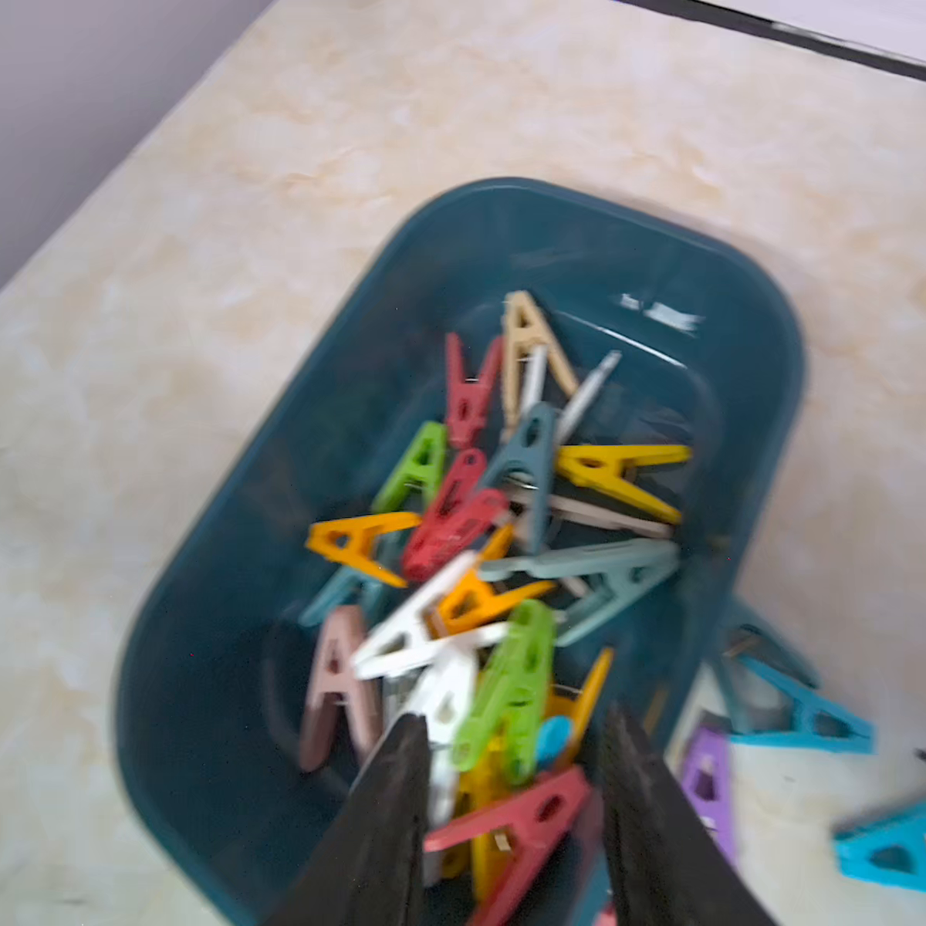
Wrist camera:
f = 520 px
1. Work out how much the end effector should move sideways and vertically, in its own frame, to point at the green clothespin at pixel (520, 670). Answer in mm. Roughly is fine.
It's 1mm to the left and 55mm down.
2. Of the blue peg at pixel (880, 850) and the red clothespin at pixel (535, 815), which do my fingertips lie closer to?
The red clothespin, it's closer.
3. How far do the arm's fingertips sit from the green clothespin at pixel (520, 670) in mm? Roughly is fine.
About 87mm.
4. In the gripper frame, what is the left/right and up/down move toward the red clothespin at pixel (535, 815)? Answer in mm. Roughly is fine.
The gripper should go 4mm to the right and 85mm down.
